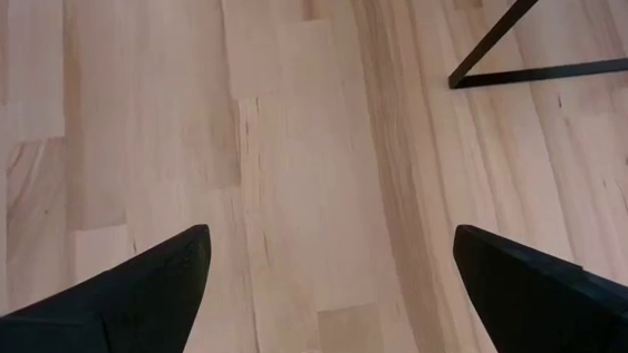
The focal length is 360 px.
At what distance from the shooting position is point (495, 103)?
313mm

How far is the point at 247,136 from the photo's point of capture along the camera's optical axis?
0.974ft

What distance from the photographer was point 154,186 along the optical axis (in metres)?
0.286

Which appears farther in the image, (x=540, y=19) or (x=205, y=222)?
(x=540, y=19)

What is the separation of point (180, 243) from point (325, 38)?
10.55 inches

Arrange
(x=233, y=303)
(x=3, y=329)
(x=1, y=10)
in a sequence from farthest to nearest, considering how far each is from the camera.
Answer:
(x=1, y=10) → (x=233, y=303) → (x=3, y=329)

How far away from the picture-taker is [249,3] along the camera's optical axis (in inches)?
12.52

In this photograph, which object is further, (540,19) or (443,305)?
(540,19)

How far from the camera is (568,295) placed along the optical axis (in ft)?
0.224

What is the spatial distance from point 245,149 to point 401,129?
12.9cm

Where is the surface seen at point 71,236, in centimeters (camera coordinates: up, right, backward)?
(-4.7, -18.8, -27.6)

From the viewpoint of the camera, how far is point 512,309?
8.4 centimetres

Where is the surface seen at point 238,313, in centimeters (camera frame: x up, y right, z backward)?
(-10.4, -5.7, -27.2)

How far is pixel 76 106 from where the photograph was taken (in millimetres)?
294

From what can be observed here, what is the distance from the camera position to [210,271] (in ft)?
0.908

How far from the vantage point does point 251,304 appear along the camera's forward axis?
274mm

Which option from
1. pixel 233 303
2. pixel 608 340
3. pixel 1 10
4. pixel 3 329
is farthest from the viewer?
pixel 1 10

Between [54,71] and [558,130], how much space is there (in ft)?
1.412

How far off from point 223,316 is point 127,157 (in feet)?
0.484

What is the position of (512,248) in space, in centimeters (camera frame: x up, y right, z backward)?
(-1.7, 4.8, -8.8)

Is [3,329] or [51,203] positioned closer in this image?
[3,329]

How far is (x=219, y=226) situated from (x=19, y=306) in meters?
0.159

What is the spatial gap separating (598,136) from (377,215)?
0.204 metres
